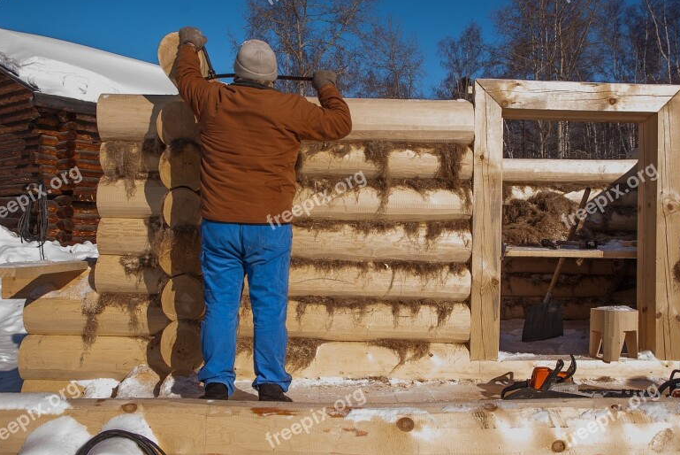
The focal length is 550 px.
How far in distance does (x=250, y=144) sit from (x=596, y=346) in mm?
3229

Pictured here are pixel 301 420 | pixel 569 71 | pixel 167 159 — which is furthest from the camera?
pixel 569 71

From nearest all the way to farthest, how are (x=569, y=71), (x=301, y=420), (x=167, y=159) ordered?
(x=301, y=420) → (x=167, y=159) → (x=569, y=71)

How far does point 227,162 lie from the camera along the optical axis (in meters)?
3.27

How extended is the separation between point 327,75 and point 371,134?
70 centimetres

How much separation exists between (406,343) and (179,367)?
1699mm

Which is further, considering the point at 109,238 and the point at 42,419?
the point at 109,238

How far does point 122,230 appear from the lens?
4258 mm

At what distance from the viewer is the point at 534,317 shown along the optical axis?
20.4 feet

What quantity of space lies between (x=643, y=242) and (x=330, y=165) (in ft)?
8.91

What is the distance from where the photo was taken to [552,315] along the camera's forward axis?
20.5 feet

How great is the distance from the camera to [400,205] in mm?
4219

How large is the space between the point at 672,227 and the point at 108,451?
433 centimetres

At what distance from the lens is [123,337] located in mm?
4274

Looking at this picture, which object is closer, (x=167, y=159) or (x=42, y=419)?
(x=42, y=419)

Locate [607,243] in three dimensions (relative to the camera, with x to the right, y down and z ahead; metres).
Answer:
(2.88, 0.18, 5.90)

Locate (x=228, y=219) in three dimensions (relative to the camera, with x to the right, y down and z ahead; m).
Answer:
(-0.65, -0.05, 3.18)

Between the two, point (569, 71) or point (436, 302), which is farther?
point (569, 71)

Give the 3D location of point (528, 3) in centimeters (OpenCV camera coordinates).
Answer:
(672, -797, 1951)

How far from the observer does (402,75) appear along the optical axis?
2501cm

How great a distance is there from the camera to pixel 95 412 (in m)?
2.52

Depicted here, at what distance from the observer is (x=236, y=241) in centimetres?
319

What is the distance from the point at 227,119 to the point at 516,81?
2.32m
